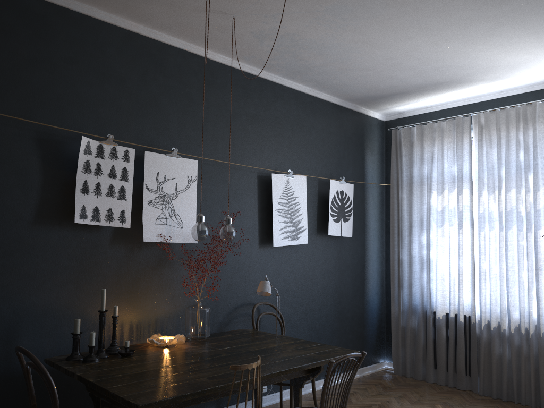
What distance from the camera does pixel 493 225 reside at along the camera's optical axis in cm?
455

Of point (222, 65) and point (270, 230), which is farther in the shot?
point (270, 230)

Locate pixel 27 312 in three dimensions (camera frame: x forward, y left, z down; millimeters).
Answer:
(2855, 1483, 613)

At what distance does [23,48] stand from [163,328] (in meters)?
2.10

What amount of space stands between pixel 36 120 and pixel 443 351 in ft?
14.0

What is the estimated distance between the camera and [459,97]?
496cm

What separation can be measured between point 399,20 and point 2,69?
2.60 meters

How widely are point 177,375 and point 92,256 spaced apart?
1130 millimetres

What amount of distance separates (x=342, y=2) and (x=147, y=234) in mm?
2040

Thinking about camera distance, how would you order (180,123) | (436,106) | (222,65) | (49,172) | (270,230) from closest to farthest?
(49,172), (180,123), (222,65), (270,230), (436,106)

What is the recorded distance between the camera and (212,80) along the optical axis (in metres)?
3.92

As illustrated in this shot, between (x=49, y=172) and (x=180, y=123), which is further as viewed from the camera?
(x=180, y=123)

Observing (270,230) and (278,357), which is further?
(270,230)

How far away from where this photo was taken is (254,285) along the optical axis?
4.15 m

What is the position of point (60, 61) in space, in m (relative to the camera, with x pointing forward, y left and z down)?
(3.05, 1.37, -0.97)

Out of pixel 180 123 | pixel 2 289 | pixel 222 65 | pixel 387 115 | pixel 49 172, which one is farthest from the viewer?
pixel 387 115

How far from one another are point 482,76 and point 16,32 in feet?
12.5

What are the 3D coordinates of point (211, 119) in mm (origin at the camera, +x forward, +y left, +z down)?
(3896, 499, -759)

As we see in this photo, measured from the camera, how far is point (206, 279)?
12.5ft

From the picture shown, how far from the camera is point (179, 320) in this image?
3.60 metres

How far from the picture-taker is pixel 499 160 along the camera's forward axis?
454 centimetres

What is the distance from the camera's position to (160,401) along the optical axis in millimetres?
2063

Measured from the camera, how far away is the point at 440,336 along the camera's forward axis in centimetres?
488
